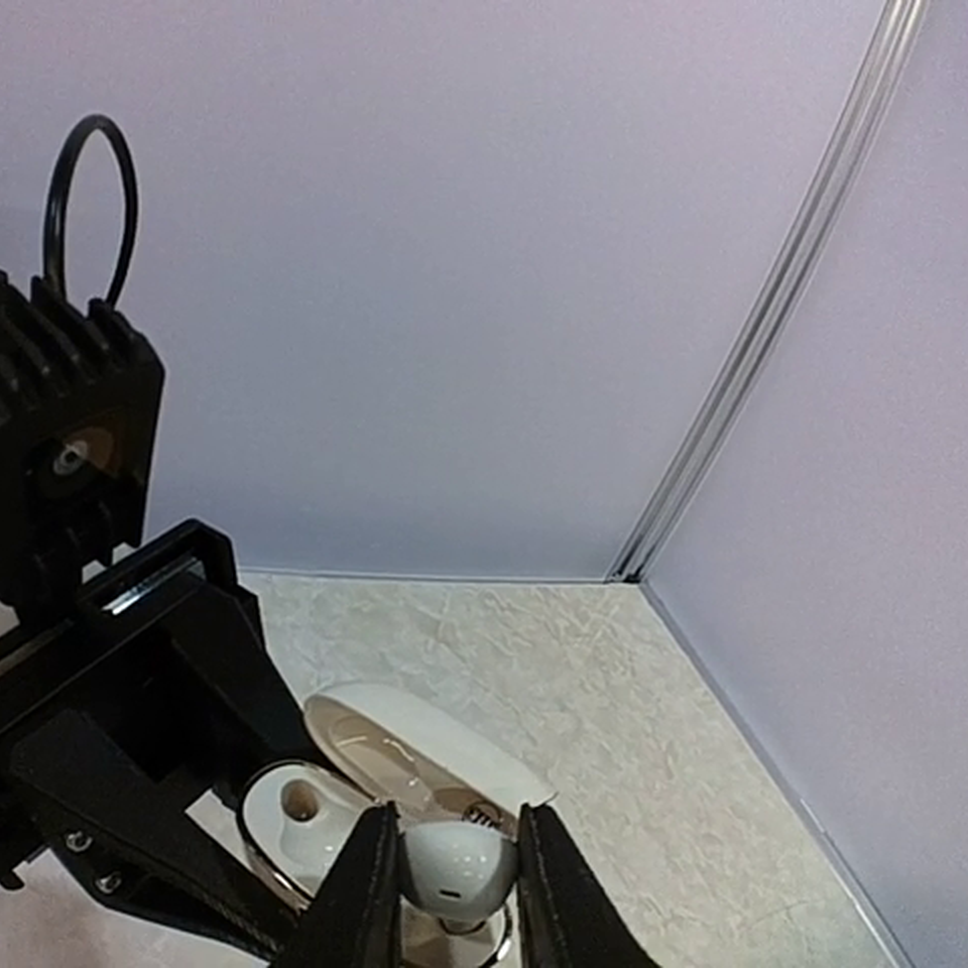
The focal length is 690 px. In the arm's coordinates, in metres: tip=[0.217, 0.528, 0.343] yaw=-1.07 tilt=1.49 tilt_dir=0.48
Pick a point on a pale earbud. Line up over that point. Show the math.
Pale earbud: at (456, 862)
Going straight down, the gripper lands at: (456, 836)
Offset right in the picture ≈ -0.004 m
Offset up in the picture ≈ -0.011 m
Picture right, in the arm's axes = (cos(yaw), sin(yaw)) = (cos(-1.07), sin(-1.07)) = (0.480, -0.877)
Picture up, in the arm's axes = (-sin(yaw), cos(yaw)) = (0.877, 0.480)
Move = offset right × picture right + offset up × picture up = -0.004 × (0.480, -0.877) + (-0.011) × (0.877, 0.480) = (-0.012, -0.002) m
Target = tip + move = (0.217, 0.528) + (-0.012, -0.002) = (0.205, 0.526) m
Length of the move = √((-0.012)² + (-0.002)²) = 0.012 m
Lined up before moving (within 0.02 m)? 0.012 < 0.02, so yes
